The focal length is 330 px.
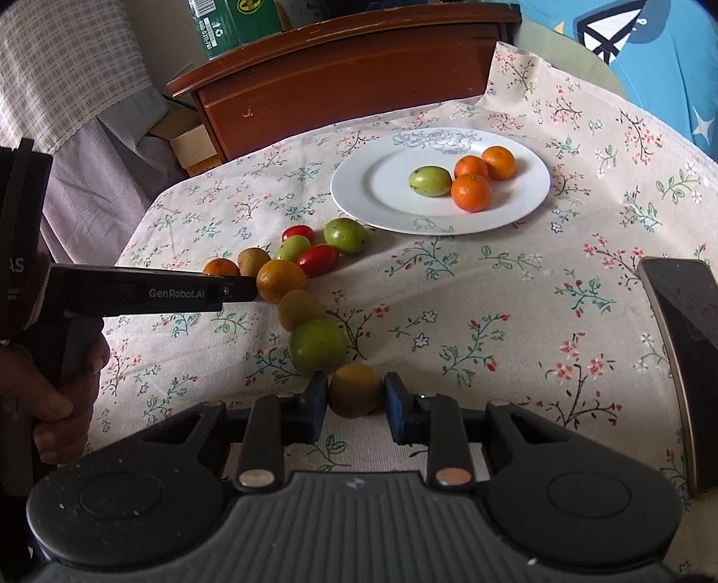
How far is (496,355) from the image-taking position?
0.547 ft

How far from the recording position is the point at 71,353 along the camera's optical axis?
0.382 feet

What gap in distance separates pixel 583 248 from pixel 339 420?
0.204 metres

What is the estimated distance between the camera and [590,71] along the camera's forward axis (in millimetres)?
202

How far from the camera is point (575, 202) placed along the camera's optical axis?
0.226m

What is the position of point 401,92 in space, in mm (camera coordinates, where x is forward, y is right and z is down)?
(392, 65, -287)

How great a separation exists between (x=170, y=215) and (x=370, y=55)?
1.127ft

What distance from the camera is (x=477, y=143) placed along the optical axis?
1.028 ft

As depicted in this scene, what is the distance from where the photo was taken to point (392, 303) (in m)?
0.208

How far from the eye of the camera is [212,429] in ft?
0.244

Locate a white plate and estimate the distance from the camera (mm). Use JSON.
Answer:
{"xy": [382, 189], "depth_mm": 295}

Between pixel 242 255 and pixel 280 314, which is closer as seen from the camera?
pixel 280 314

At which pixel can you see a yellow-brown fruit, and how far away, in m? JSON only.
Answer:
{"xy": [355, 390], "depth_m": 0.131}

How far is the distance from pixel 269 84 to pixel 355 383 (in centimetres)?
42.1

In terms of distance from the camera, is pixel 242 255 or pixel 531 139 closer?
pixel 242 255

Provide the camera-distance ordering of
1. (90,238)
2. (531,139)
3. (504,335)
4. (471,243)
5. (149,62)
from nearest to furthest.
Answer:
1. (504,335)
2. (471,243)
3. (531,139)
4. (90,238)
5. (149,62)

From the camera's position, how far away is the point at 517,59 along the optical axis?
288 mm

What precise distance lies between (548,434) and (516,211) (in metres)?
0.200

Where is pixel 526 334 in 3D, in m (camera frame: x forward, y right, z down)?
(0.170, 0.097, 0.018)

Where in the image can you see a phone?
(682,337)
